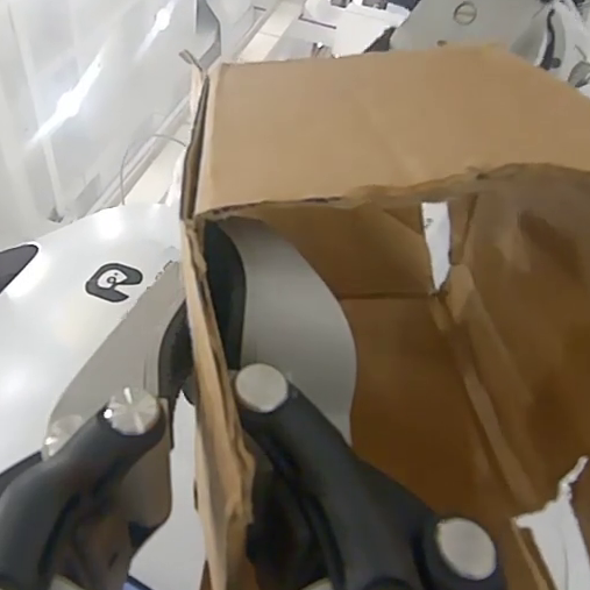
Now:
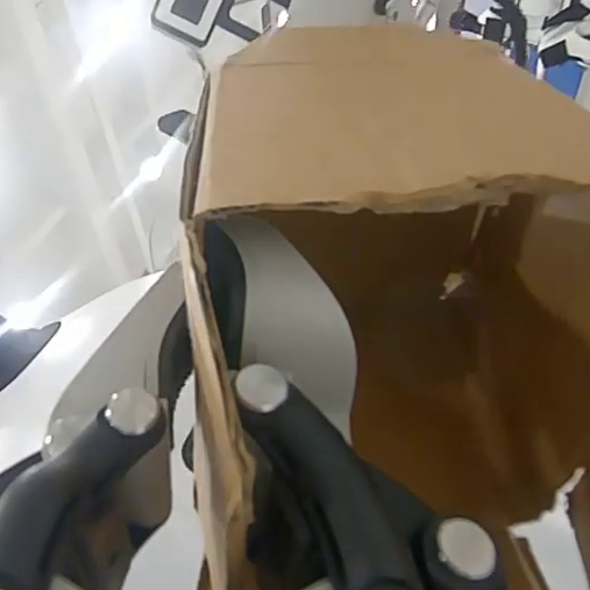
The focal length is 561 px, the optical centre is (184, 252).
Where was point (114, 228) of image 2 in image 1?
[24, 160]
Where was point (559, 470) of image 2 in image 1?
on the gripper
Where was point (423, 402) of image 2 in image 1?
moved
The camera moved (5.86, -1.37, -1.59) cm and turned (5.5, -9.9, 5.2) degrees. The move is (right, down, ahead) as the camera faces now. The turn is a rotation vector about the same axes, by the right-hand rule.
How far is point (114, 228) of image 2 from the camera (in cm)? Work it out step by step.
In image 1: (24, 160)
Lens distortion: small
Corrected for the turn = (24, 160) rotated by (-5.5, 9.9, -5.2) degrees = (121, 227)
Shift in x = 121 − 114 = 7 px, too small to triangulate
Depth by eye ≈ 481.1 cm
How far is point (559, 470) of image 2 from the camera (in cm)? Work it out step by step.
In image 1: it moves with the camera, so can't triangulate
Depth by eye ≈ 13.1 cm
